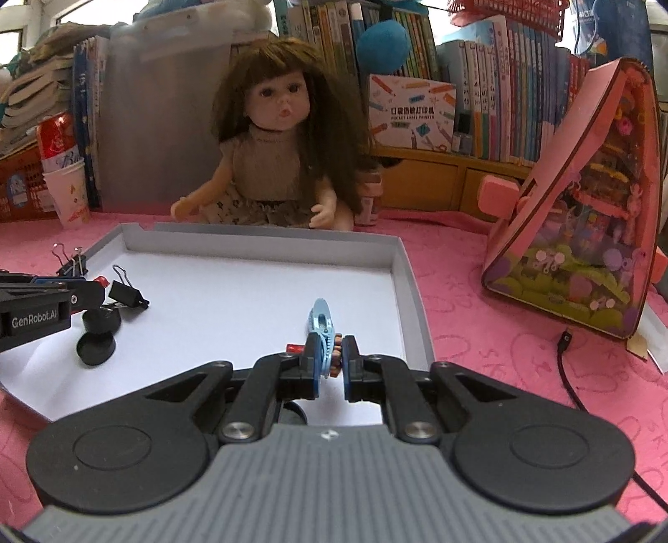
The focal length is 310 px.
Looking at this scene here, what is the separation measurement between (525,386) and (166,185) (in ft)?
1.595

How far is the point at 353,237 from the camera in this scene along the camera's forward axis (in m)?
0.285

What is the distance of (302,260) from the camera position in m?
0.295

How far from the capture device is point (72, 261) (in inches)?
8.53

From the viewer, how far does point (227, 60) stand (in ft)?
1.099

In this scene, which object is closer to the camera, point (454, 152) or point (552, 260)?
point (552, 260)

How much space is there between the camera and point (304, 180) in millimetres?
324

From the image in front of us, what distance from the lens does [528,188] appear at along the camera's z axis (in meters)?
0.271

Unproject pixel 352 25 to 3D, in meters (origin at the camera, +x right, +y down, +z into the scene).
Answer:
(0.032, -0.348, 0.348)

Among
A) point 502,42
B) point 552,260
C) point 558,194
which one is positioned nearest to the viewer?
point 558,194

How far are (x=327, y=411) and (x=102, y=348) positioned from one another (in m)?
0.166

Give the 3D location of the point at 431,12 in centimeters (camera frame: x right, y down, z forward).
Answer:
(16.8, -42.7, 37.1)

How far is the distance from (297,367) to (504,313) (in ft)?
0.729

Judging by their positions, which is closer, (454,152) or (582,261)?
(582,261)

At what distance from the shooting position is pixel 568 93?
0.336m

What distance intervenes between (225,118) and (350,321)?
0.253 metres

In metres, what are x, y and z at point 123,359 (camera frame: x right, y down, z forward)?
(-0.148, 0.066, 0.180)

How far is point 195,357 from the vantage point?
0.631ft

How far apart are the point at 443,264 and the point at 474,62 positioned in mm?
285

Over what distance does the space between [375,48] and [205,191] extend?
0.280 meters

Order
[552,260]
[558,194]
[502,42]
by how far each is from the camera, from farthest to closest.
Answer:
[502,42]
[552,260]
[558,194]

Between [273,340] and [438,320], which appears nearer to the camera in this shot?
[273,340]

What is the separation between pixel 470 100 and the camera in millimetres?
354
